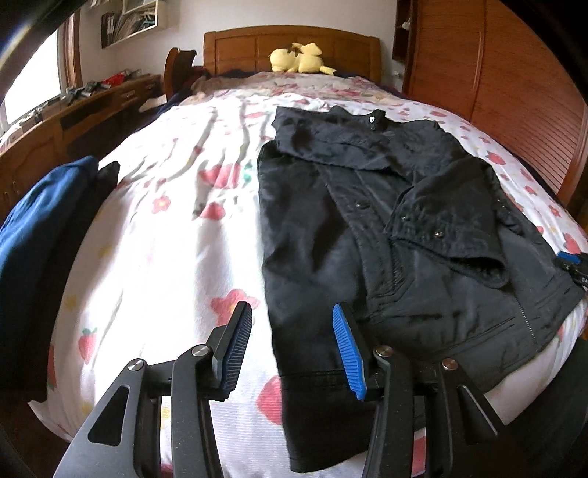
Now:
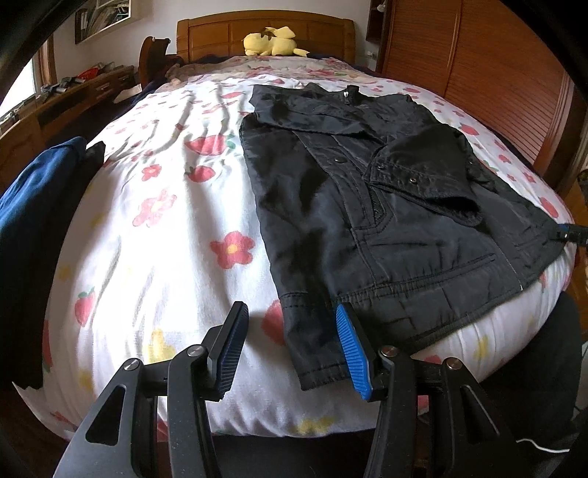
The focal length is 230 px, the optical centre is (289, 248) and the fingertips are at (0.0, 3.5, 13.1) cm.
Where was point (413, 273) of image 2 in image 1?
[425, 349]
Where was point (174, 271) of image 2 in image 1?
[173, 327]
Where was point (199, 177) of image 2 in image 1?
[210, 215]
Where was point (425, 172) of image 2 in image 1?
[451, 222]
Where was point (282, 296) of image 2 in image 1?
[281, 375]
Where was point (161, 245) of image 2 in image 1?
[163, 294]
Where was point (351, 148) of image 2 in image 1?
[375, 188]
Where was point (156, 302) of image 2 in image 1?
[154, 357]
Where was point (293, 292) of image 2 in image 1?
[293, 373]
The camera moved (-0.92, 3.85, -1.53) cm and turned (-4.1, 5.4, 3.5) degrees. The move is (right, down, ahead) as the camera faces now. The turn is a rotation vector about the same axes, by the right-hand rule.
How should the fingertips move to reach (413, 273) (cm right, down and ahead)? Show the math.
Same point in image 1: (425, 349)
Lens distortion: too large to triangulate
Estimated depth ≈ 16.4 cm
Right of the camera ≈ 9.8 cm
Down from the camera ≈ 2.0 cm
From the fingertips = (right, down, depth) - fingertips = (9.8, 2.0, 16.4) - (0.0, 3.5, 13.1) = (9.8, -1.5, 3.3) cm
Between the fingers? no
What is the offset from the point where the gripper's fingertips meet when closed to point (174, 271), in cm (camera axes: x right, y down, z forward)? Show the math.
Same point in image 1: (173, 327)
Lens distortion: too large to triangulate
Estimated depth ≈ 16.4 cm
Right of the camera ≈ -9.1 cm
Down from the camera ≈ 1.8 cm
From the fingertips = (right, down, depth) - fingertips = (-9.1, 1.8, 16.4) - (0.0, 3.5, 13.1) = (-9.1, -1.7, 3.3) cm
Between the fingers? no
